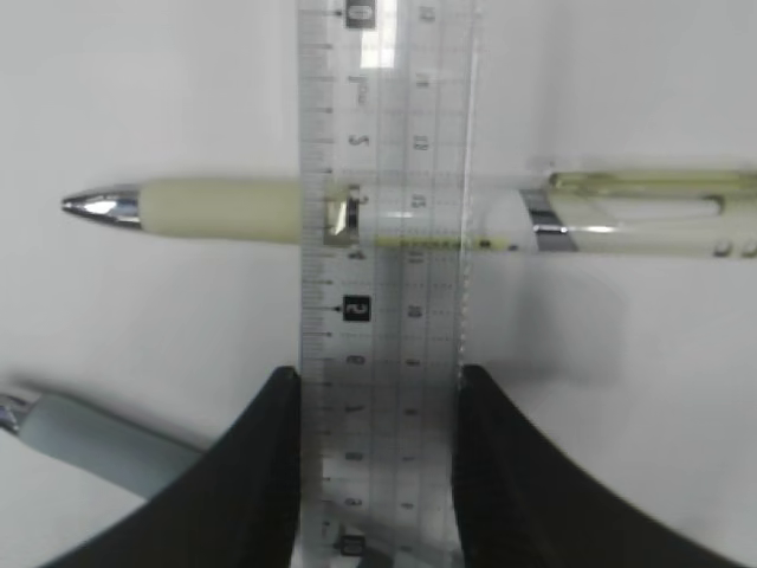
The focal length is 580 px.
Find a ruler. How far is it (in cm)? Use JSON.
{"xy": [385, 64], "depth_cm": 9.5}
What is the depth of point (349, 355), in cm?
10.6
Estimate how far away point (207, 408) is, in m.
0.13
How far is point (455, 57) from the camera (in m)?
0.10
